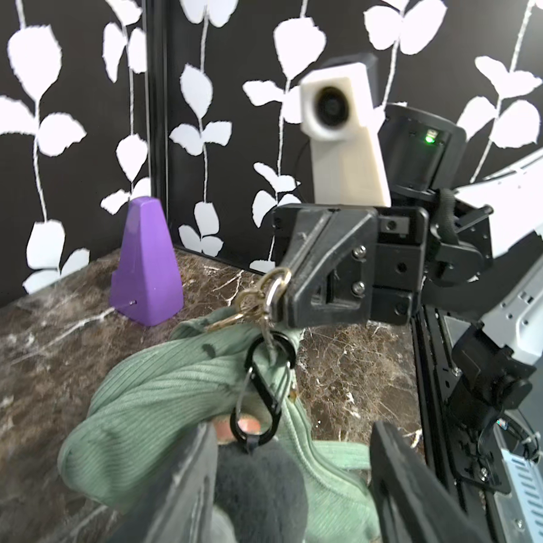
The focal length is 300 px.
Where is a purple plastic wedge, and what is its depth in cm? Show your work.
Pixel: (148, 283)
Edges: (143, 324), (159, 201)
Size in pixels = √((159 − 143)² + (324 − 201)²) = 124 px
Physical size ≈ 20.3 cm
Distance = focal length × physical size ÷ size in pixels = 300 × 20.3 ÷ 124 = 49.1 cm
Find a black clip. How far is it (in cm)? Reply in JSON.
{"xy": [250, 440], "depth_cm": 13.8}
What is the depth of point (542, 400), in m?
0.549
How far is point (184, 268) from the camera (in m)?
0.721
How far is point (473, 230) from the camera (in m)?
0.260
